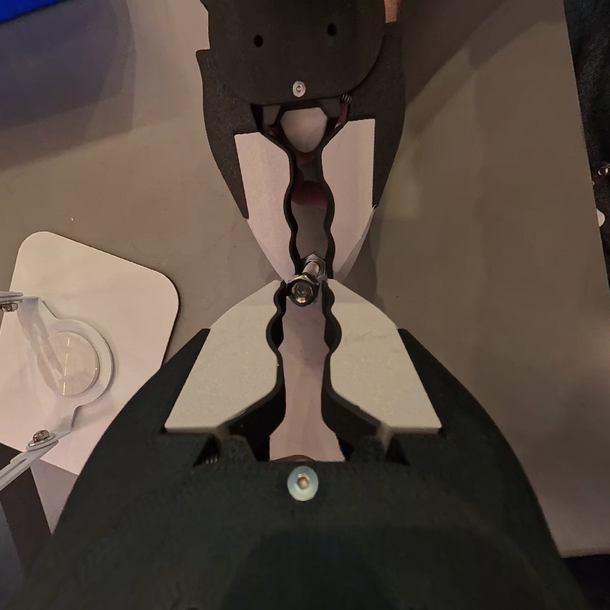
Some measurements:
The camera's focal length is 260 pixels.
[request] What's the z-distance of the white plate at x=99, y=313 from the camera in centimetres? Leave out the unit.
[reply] 24.8
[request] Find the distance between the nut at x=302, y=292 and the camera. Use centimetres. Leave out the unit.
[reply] 14.2
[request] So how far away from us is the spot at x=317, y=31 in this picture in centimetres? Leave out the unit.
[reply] 10.4
